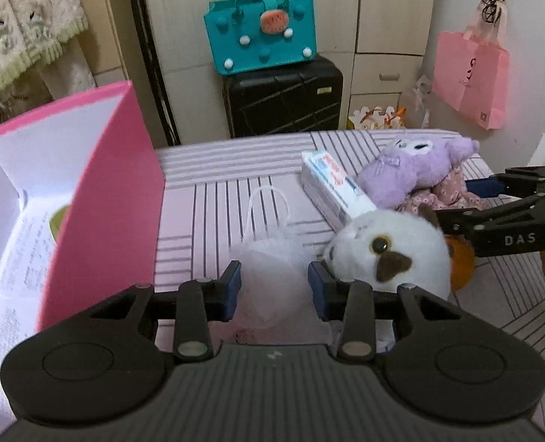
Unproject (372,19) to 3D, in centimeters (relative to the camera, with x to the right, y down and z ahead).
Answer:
(36.7, -72.5, 77.3)

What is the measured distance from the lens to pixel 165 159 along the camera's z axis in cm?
28.6

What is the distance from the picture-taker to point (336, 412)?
0.041 metres

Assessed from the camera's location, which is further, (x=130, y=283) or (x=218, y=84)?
(x=218, y=84)

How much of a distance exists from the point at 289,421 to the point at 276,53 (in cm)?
81.9

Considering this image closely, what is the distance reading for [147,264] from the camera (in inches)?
7.58

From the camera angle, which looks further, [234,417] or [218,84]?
[218,84]

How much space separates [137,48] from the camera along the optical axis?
874mm

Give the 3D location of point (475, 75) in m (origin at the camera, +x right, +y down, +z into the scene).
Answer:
(0.638, -0.441, 0.611)

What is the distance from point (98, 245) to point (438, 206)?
235mm

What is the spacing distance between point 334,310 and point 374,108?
1207 mm

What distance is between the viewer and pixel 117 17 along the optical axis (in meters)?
0.693

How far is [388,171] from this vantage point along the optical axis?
8.38 inches

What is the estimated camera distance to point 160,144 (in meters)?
1.214

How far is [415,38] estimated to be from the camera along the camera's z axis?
84.3 centimetres

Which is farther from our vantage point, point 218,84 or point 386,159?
point 218,84

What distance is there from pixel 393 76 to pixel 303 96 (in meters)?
0.536

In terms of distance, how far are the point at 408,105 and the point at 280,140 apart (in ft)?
3.300

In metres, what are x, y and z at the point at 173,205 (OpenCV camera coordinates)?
(-0.091, -0.014, 0.247)

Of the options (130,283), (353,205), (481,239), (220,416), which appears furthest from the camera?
(353,205)

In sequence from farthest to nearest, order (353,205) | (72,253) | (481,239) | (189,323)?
(353,205)
(481,239)
(72,253)
(189,323)

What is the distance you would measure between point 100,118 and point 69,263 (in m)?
0.156

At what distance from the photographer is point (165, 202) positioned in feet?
0.817
